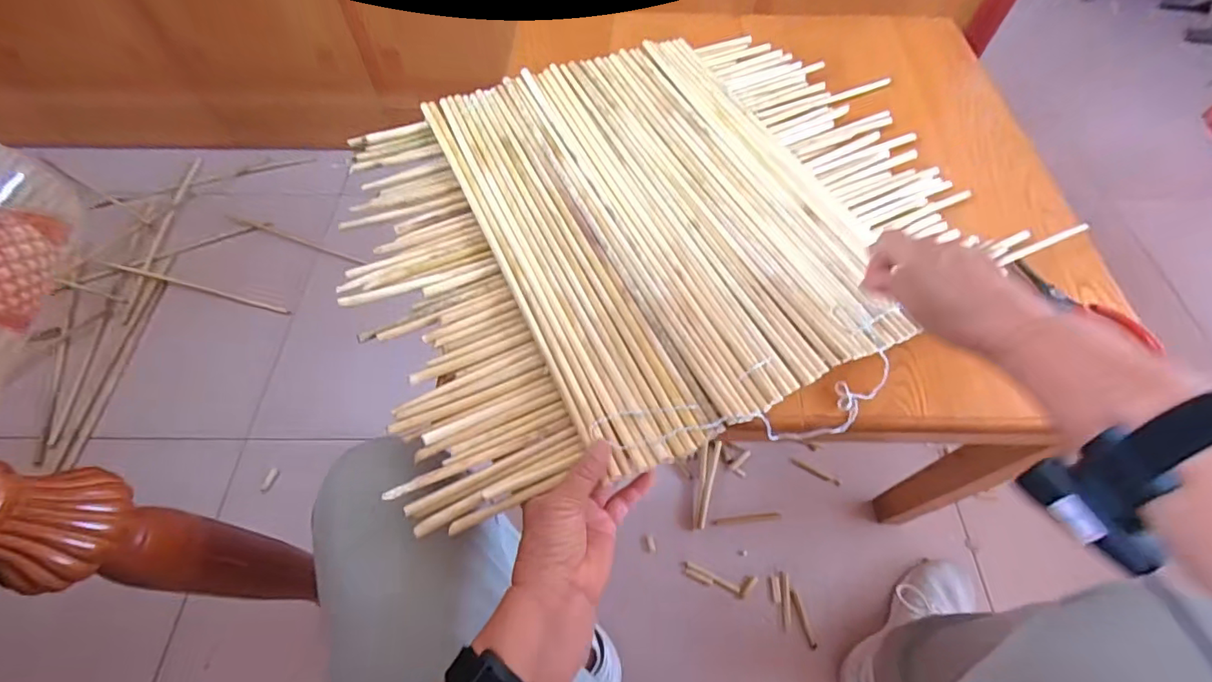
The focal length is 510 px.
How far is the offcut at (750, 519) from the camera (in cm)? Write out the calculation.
Edges: (710, 523), (781, 515)
Actual span: about 11.7 cm
Apparent span = sqrt((781 - 710)^2 + (523 - 515)^2) = 71 px
Depth = focal length * actual span / apparent span = 510 * 11.7 / 71 = 84.0 cm
